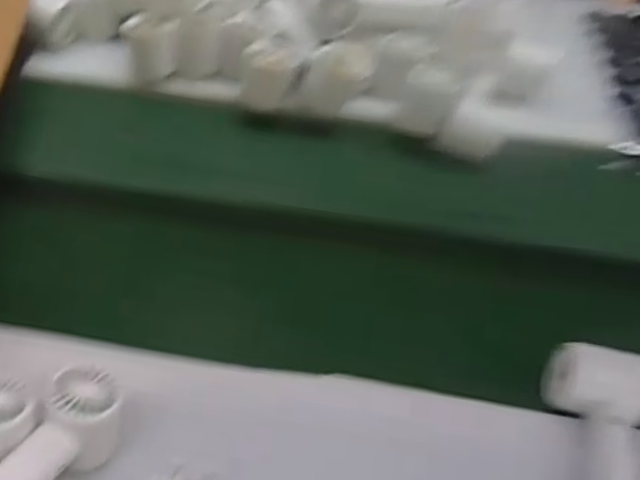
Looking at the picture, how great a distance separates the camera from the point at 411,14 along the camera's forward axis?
0.779 metres

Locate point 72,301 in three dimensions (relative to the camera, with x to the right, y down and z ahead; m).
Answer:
(-0.323, 0.079, 0.800)

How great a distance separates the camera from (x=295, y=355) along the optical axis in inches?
32.11

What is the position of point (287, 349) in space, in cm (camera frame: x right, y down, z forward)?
(-4.4, 13.7, 81.9)

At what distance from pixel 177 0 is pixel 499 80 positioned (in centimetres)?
36.8

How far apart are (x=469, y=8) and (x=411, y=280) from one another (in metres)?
0.305

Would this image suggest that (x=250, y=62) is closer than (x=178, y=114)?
Yes

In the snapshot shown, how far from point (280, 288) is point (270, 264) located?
0.033m

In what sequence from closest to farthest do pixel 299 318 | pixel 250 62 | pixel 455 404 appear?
pixel 455 404 → pixel 250 62 → pixel 299 318

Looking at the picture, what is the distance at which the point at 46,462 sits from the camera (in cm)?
39.6

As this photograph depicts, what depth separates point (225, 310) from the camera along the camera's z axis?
0.837 m

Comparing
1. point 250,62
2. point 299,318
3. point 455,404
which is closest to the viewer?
point 455,404

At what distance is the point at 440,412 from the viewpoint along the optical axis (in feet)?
1.902

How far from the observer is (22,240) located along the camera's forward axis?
2.535ft

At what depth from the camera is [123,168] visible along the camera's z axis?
2.711ft

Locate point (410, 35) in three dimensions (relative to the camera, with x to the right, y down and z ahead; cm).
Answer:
(9.1, -22.5, 79.0)

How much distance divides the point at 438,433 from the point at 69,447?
31.5 cm

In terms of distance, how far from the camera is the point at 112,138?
81.4cm

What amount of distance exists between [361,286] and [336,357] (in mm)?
91

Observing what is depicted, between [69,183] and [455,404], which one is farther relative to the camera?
[69,183]

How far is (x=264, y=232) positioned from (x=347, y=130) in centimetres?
15.8

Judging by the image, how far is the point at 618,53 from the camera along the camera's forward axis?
0.931m

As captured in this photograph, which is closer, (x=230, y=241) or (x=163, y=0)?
(x=163, y=0)
